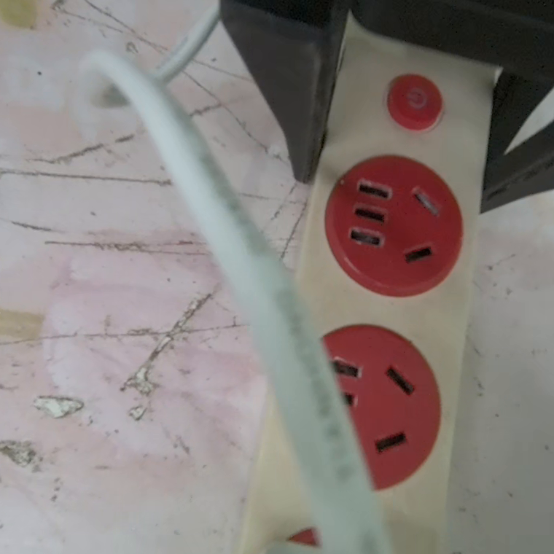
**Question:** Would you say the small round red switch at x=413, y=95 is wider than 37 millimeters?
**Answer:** no

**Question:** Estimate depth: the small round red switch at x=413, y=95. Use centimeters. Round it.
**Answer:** 14 centimeters

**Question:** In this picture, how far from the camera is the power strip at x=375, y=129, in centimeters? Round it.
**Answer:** 13 centimeters

